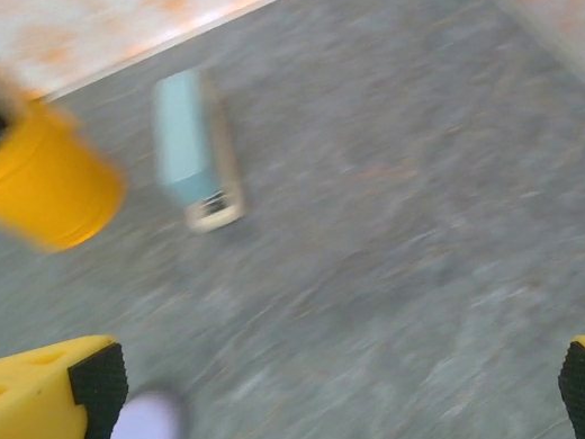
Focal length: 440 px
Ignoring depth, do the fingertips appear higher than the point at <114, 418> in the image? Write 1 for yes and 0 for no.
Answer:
1.
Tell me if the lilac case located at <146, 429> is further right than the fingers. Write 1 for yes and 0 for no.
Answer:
0
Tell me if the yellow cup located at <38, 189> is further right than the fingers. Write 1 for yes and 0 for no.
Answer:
0
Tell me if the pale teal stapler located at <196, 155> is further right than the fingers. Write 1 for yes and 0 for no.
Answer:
0
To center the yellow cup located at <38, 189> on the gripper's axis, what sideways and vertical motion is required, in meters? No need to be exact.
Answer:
Aligning the claw with the yellow cup located at <38, 189> in the gripper frame takes 0.22 meters to the left and 0.07 meters down.
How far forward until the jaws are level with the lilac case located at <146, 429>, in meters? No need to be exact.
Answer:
0.11 meters in the pointing direction.
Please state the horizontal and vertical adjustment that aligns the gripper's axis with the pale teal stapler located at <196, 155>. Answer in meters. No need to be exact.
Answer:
Shift 0.11 meters to the left and 0.04 meters down.
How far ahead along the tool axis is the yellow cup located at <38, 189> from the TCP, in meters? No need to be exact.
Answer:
0.22 meters or so.
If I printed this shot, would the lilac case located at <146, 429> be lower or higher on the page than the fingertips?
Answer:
The lilac case located at <146, 429> is lower in the shot.
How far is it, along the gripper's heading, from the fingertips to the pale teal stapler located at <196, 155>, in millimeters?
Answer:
231 millimeters.
